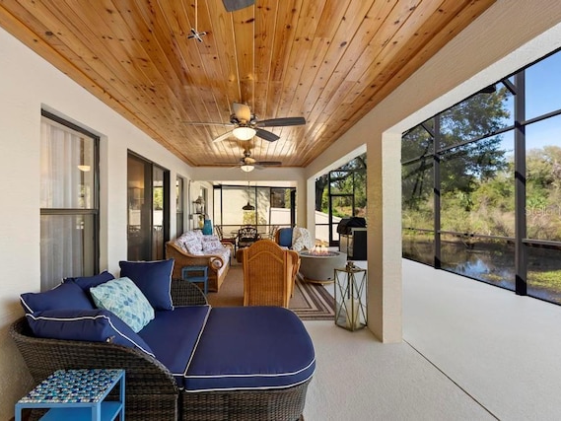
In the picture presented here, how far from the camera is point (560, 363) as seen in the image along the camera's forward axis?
8.37 ft

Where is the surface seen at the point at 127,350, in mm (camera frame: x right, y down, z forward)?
(-814, 743, 1353)

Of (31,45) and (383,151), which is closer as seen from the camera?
(31,45)

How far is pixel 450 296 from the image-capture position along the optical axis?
448 cm

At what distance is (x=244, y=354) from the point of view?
169cm

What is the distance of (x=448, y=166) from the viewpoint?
20.7ft

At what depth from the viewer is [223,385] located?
1.49m

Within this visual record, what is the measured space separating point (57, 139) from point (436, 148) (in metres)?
7.24

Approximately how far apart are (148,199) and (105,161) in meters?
1.55

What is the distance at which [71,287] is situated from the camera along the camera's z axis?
1786 mm

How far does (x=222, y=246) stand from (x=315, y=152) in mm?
3182

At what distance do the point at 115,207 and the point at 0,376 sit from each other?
1.78 metres

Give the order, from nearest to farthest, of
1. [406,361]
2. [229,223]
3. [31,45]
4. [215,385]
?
[215,385]
[31,45]
[406,361]
[229,223]

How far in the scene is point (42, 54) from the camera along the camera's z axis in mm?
1863

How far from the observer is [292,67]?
2.17 metres

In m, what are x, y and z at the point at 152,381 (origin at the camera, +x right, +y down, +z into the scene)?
(-0.71, 0.94, 1.41)

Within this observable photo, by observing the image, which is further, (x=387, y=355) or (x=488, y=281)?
(x=488, y=281)

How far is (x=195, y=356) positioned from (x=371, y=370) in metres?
1.57

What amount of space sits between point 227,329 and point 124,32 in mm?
2219

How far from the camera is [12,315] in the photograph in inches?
64.2

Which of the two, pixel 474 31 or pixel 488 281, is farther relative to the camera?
pixel 488 281

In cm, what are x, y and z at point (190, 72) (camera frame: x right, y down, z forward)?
(-76, -117, 218)

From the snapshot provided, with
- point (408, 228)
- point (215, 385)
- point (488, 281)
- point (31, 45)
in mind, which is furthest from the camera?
point (408, 228)
